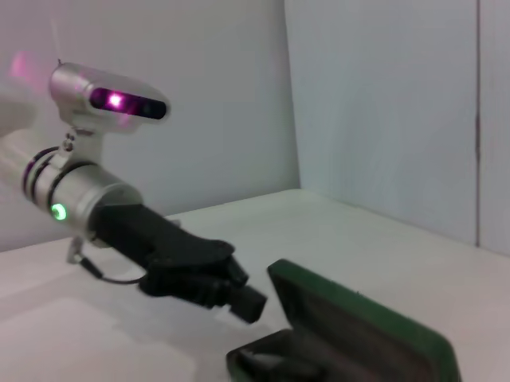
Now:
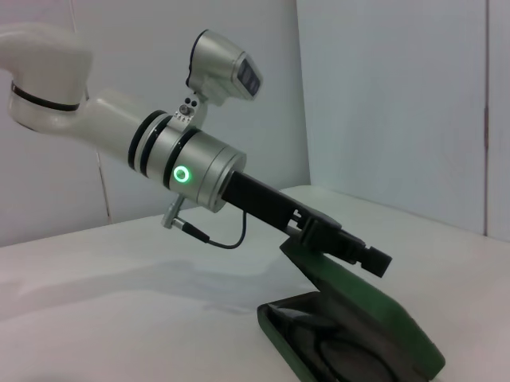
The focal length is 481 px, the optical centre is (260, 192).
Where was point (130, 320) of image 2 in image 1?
[106, 342]
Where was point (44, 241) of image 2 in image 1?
[22, 251]
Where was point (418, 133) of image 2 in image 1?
[408, 140]
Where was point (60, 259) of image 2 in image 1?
[38, 272]
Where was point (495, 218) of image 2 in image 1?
[486, 230]
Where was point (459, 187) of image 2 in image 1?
[449, 197]
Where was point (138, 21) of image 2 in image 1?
[119, 23]
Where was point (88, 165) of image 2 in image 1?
hidden
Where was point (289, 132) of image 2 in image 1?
[278, 135]
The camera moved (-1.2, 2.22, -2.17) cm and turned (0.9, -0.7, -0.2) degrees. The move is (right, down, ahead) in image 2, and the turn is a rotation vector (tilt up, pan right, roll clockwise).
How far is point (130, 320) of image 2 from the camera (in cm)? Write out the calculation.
Match in image 1: (106, 342)
Lens distortion: small
Corrected for the turn = (106, 342) rotated by (-0.9, 0.7, 0.2) degrees = (111, 349)
Parallax in y = 349 - 320 = 29 px
Pixels from centre = 349 - 192 = 157 px
Depth = (focal length * move down - pixels from centre * move ahead) / parallax = (481 * 2.22 - 157 * (-2.17)) / 29 = (1067.82 - (-340.69)) / 29 = 1408.51 / 29 = 48.6 cm
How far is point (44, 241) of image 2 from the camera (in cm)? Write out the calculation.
Match in image 1: (22, 251)
Lens distortion: small
Corrected for the turn = (22, 251) rotated by (-0.9, 0.7, 0.2) degrees = (29, 257)
Parallax in y = 257 - 241 = 16 px
Pixels from centre = 257 - 192 = 65 px
Depth = (focal length * move down - pixels from centre * move ahead) / parallax = (481 * 2.22 - 65 * (-2.17)) / 16 = (1067.82 - (-141.05)) / 16 = 1208.87 / 16 = 75.6 cm
